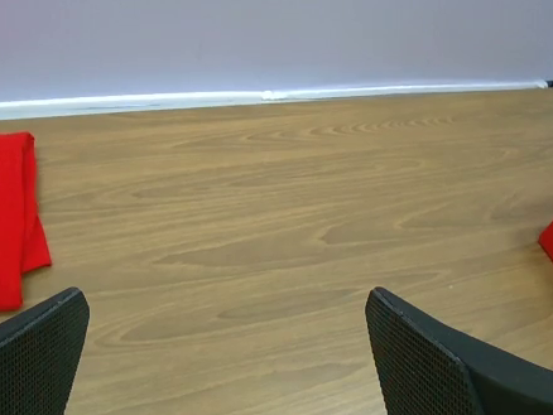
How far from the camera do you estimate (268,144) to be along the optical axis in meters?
0.650

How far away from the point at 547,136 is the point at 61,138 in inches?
28.11

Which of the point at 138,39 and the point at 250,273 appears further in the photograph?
the point at 138,39

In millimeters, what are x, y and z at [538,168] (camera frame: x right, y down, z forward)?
(380, -56, 745)

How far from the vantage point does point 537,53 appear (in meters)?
0.856

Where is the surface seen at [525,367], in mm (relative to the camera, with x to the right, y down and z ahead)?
(44, 29, 89)

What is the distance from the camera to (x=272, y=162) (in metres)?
0.630

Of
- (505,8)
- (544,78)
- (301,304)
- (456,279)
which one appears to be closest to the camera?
(301,304)

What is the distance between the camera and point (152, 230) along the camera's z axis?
1.723 feet

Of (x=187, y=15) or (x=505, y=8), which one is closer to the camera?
(x=187, y=15)

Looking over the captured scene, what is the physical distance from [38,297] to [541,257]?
0.581 meters

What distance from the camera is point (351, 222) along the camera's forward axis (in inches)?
23.42

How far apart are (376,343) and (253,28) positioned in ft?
1.873

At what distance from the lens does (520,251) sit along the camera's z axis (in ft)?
2.055

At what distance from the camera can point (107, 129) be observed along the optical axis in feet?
1.989

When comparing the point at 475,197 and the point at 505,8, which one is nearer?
the point at 475,197

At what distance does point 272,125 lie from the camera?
675 millimetres

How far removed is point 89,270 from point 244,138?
270mm

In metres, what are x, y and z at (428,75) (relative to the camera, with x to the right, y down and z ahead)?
(0.240, -0.210, 0.814)

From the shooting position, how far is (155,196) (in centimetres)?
55.5

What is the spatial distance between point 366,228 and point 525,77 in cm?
50.9

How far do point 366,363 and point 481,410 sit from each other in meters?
0.425

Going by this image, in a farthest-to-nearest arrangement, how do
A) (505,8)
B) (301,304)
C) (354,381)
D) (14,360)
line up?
(505,8), (301,304), (354,381), (14,360)
